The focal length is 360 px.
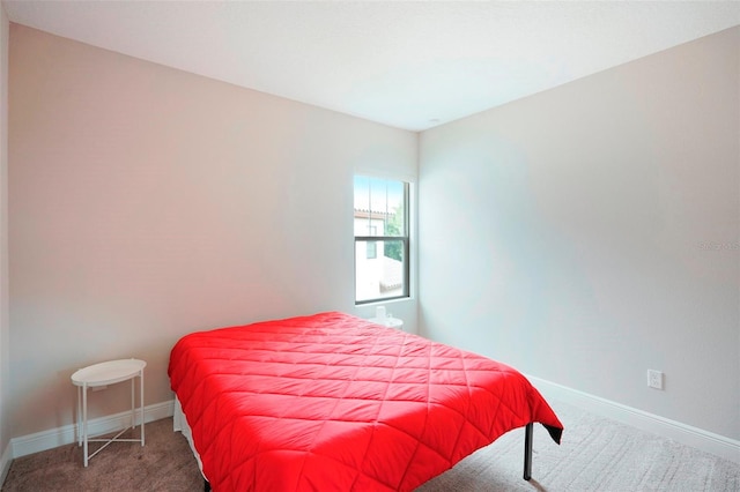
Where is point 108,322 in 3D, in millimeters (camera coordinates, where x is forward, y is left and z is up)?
(2420, 1759, -516)

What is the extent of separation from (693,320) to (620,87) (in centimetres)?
167

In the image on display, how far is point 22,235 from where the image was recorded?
2158mm

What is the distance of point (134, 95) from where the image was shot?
2.50 metres

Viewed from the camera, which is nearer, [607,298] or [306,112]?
[607,298]

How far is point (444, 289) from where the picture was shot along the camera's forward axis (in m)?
3.91

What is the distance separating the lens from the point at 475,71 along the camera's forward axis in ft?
8.75

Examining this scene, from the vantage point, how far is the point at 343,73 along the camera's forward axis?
272 centimetres

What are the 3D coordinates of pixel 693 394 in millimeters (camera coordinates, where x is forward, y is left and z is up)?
(2303, -2066, -950)

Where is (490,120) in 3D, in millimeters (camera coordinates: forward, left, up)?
(3443, -1155, 1199)

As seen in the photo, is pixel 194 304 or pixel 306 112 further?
pixel 306 112

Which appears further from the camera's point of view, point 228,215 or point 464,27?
point 228,215

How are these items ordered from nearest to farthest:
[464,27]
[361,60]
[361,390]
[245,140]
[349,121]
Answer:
[361,390]
[464,27]
[361,60]
[245,140]
[349,121]

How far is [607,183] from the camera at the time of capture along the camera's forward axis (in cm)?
267

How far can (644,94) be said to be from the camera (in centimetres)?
248

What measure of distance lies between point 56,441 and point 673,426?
155 inches

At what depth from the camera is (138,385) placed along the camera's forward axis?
100 inches

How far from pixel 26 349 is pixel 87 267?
0.57 metres

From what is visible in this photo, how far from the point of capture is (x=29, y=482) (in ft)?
6.30

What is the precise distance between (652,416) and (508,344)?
3.71 ft

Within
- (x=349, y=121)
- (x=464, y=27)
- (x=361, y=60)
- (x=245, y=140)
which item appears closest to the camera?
(x=464, y=27)

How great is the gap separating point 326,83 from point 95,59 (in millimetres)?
1553

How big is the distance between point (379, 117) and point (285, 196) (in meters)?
1.31
